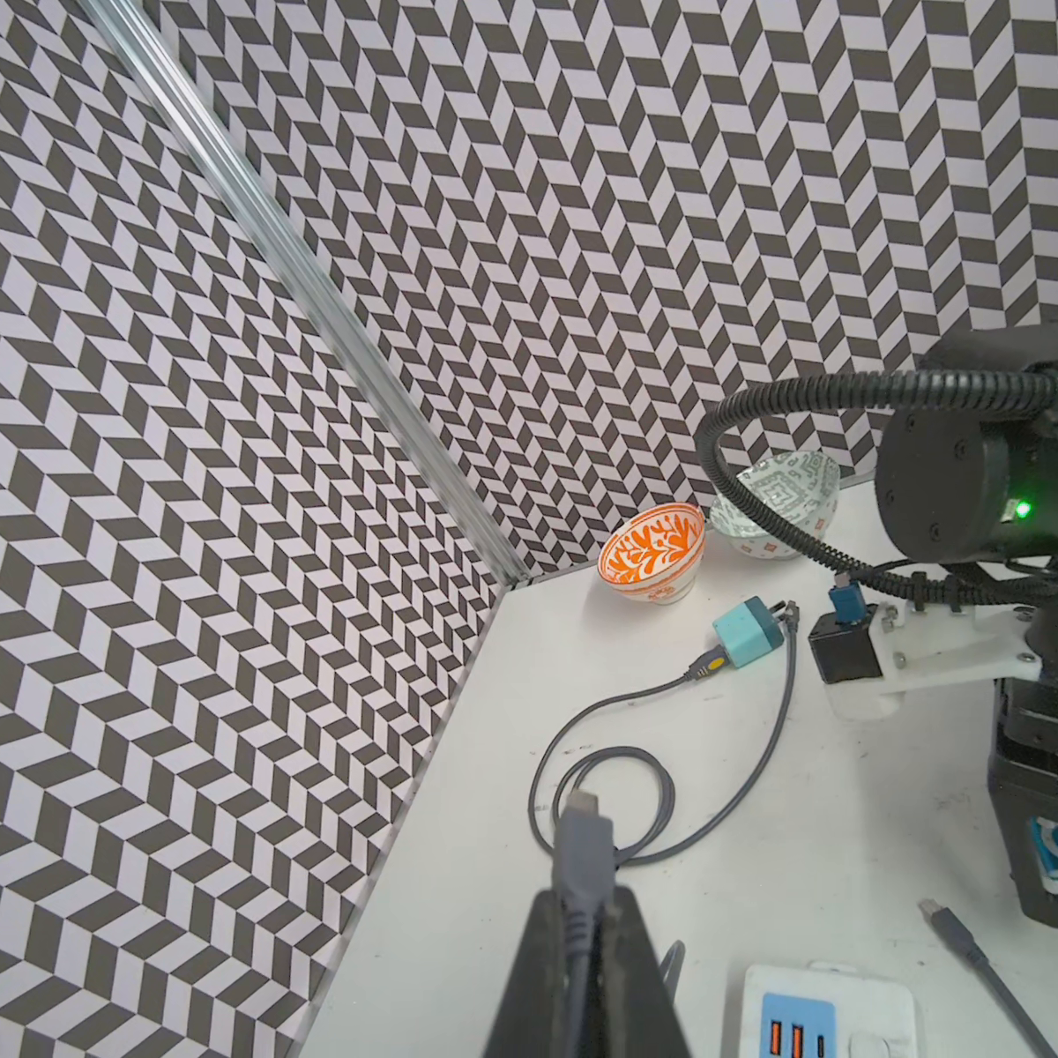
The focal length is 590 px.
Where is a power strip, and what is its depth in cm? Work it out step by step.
Location: (823, 1011)
Edge pixels: (743, 1010), (914, 1010)
Size in the image = 914 - 743 = 171 px
Actual size ≈ 7.8 cm
Distance from the camera = focal length · actual size / size in the image = 590 · 7.8 / 171 = 26.9 cm
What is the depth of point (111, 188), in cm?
49.7
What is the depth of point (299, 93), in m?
0.542
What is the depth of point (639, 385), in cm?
63.8
